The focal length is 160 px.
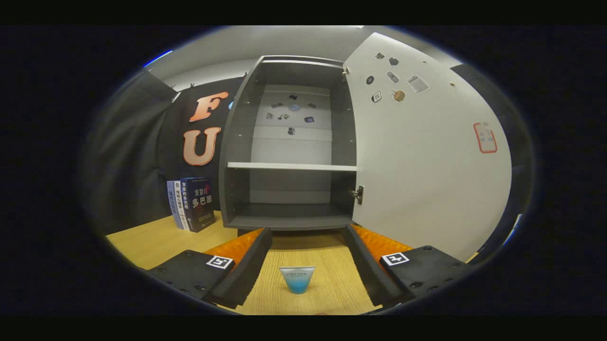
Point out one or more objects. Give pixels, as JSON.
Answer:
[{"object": "cabinet door", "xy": [427, 151]}, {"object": "wooden table", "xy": [156, 239]}]

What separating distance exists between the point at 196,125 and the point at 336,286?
122.5 centimetres

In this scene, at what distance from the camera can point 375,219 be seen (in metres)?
0.341

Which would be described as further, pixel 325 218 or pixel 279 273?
pixel 325 218

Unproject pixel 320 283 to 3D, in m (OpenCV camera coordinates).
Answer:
(0.033, 0.289, 0.281)

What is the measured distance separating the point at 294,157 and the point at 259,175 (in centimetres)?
19.5

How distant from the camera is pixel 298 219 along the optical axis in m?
0.488

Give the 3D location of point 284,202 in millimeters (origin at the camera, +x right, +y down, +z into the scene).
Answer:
(-110, 146, 737)

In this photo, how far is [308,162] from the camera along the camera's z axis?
0.728m

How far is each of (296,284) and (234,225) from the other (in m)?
0.247

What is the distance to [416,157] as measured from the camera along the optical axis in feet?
0.754

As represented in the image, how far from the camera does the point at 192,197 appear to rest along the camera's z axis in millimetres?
459

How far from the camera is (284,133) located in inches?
28.06

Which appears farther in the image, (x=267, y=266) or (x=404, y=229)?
(x=267, y=266)

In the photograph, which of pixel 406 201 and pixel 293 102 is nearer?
pixel 406 201

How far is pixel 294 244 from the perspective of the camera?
0.481 m

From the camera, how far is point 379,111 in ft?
1.072

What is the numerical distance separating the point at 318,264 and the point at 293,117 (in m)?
0.723
